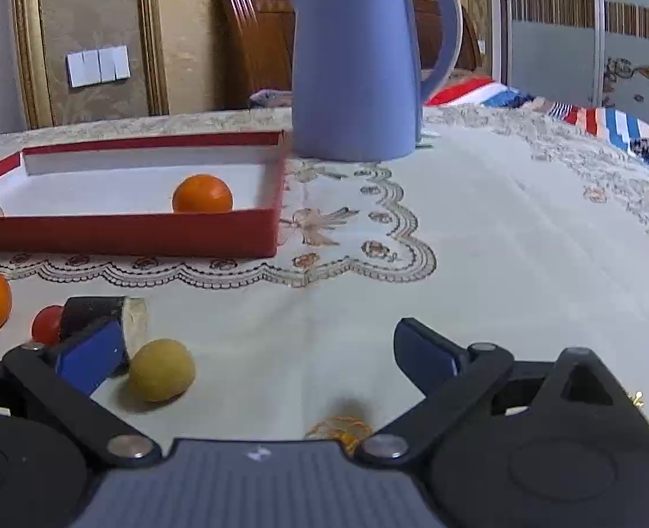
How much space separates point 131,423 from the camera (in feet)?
0.517

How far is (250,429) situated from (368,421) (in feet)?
0.152

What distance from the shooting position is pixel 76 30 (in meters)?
0.864

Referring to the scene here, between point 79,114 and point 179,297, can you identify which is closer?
point 179,297

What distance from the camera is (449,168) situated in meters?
0.434

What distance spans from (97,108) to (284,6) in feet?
2.402

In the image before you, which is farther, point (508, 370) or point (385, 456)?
point (508, 370)

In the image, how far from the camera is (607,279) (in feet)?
0.822

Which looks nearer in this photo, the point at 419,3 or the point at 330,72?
the point at 330,72

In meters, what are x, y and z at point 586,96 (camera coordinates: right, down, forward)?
(2.125, -1.218, 2.810)

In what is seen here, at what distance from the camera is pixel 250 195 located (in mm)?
365

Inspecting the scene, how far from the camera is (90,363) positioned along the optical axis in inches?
3.98

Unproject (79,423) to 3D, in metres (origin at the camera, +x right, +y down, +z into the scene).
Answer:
(-0.038, 0.027, 0.059)

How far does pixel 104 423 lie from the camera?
0.199ft

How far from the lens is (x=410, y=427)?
0.219ft

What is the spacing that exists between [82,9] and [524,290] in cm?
116.0

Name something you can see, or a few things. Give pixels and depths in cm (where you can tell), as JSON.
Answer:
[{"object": "red box", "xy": [107, 234], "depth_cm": 26.5}, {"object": "counter", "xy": [475, 266], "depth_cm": 27.1}, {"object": "blue kettle", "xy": [355, 61], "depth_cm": 41.9}, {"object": "yellow-tan round fruit", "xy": [160, 369], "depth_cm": 16.2}, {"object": "small orange", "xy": [203, 194], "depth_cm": 29.1}, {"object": "dark cut chunk", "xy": [107, 316]}]

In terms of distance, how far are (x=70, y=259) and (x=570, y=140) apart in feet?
2.149
